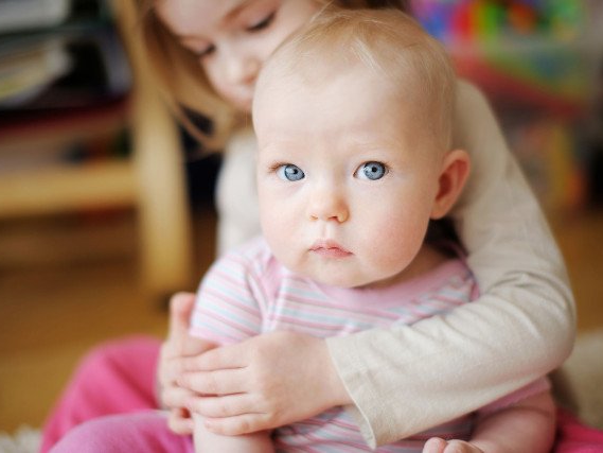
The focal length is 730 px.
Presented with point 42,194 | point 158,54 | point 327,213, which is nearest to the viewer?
point 327,213

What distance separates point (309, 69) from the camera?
22.0 inches

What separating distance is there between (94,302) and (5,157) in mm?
382

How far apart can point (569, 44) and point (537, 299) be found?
1183 millimetres

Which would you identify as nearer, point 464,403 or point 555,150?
point 464,403

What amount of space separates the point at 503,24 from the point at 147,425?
1316 mm

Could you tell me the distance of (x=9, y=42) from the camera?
4.28 feet

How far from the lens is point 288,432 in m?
0.63

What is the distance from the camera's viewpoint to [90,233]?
1803 millimetres

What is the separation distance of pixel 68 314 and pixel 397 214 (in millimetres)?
1045

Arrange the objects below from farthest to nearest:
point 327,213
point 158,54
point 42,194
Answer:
point 42,194, point 158,54, point 327,213

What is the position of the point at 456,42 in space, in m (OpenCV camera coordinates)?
(0.34, -0.41, 1.62)

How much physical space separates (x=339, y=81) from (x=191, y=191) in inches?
53.9

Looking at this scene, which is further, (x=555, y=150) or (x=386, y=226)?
(x=555, y=150)

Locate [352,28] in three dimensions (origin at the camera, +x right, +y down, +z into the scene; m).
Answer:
(0.04, -0.15, 0.57)

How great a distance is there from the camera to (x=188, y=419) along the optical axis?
636 millimetres

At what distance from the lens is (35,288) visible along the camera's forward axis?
156 cm

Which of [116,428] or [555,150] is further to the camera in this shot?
[555,150]

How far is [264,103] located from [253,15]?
0.20 metres

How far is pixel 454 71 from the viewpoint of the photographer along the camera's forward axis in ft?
2.07

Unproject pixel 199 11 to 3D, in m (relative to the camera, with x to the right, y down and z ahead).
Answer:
(-0.10, -0.21, 0.73)

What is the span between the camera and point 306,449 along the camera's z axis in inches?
24.6

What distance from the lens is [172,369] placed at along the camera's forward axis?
63cm
